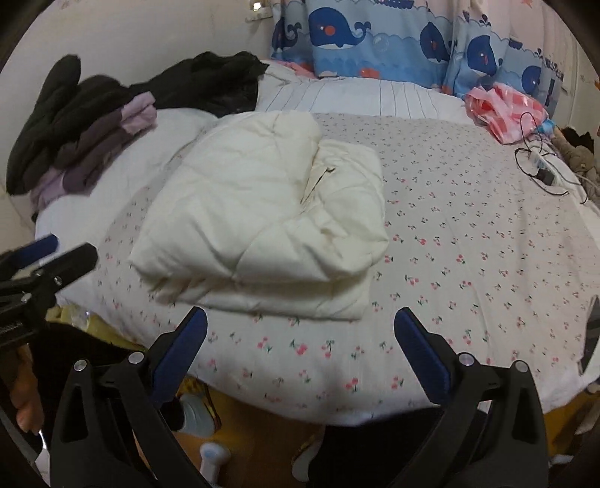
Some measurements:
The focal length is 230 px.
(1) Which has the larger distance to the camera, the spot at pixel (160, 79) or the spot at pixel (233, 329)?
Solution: spot at pixel (160, 79)
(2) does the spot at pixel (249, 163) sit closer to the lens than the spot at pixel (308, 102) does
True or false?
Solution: true
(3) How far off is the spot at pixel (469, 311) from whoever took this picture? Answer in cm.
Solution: 19.9
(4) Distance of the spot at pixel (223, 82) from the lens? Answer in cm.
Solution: 61.7
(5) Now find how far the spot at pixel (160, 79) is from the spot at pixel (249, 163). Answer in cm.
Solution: 77.5
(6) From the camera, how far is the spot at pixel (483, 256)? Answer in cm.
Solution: 24.0
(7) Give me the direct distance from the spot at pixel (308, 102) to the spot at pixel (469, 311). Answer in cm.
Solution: 75.7
